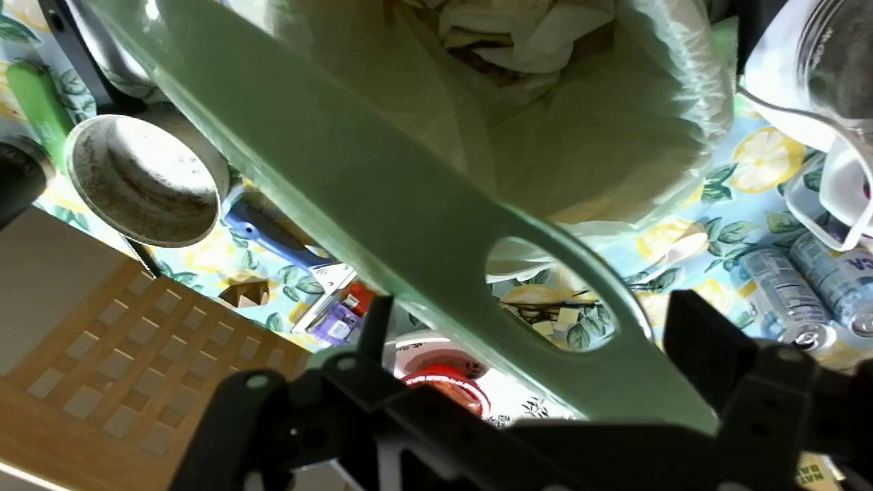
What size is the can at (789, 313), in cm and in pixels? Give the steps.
True span ≈ 11.5 cm
Edge pixels: (750, 252), (813, 349)
Span in pixels = √((813 - 750)² + (349 - 252)²) = 116 px
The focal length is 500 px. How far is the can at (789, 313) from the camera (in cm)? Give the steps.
Depth = focal length × true span / span in pixels = 500 × 11.5 / 116 = 49.6 cm
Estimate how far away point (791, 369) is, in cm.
11.1
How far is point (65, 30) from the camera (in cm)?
44.3
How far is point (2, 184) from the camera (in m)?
0.525
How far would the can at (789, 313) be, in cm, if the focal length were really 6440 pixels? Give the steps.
Depth = focal length × true span / span in pixels = 6440 × 11.5 / 116 = 638.4 cm
